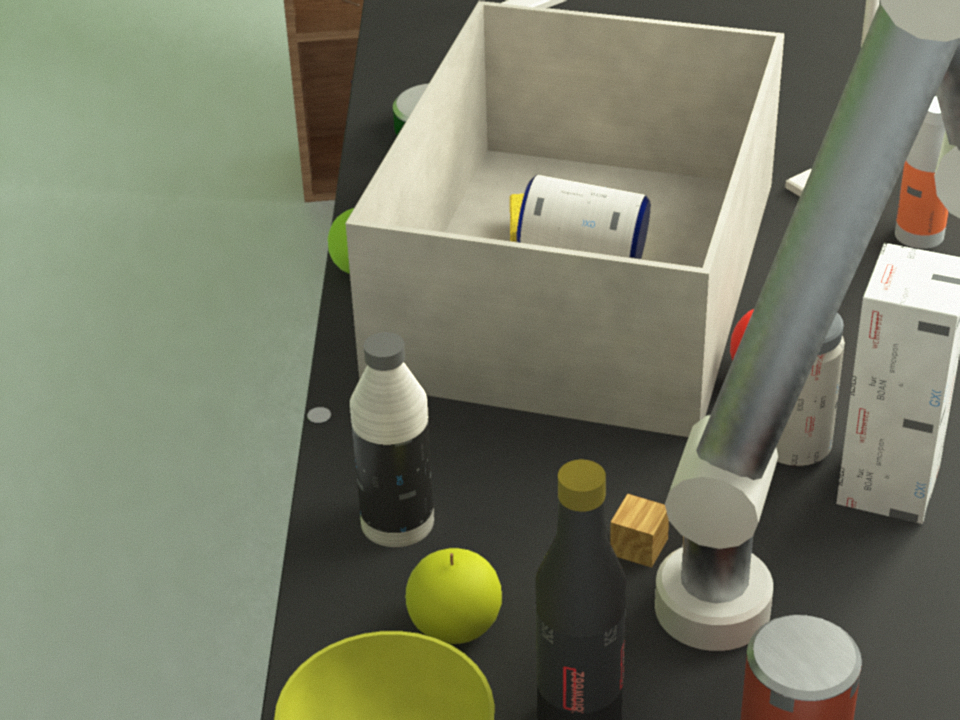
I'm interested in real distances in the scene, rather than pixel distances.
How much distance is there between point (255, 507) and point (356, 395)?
128.3 centimetres

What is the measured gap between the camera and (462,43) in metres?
1.722

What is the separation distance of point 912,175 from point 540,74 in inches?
14.96

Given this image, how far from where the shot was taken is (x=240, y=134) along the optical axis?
341.9 cm

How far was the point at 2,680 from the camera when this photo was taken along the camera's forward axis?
7.745ft

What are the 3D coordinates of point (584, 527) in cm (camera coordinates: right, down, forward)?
(6.6, 10.6, 114.9)

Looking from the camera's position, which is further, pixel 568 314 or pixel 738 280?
pixel 738 280

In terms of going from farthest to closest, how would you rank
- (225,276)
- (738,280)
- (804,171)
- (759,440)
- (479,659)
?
1. (225,276)
2. (804,171)
3. (738,280)
4. (479,659)
5. (759,440)

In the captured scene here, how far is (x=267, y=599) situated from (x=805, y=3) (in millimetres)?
1058

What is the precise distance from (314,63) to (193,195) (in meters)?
0.324

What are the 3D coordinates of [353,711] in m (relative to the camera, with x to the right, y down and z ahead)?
(-0.090, 0.249, 1.282)

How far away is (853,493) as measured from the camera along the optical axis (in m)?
1.436

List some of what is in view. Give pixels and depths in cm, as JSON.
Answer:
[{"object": "block", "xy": [639, 530], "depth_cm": 138.2}]

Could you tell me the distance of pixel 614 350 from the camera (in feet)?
4.870

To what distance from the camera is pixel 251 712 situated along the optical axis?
2.307 meters

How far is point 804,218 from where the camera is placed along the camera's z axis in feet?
3.630

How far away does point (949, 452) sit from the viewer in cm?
149.5

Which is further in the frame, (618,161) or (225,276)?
(225,276)
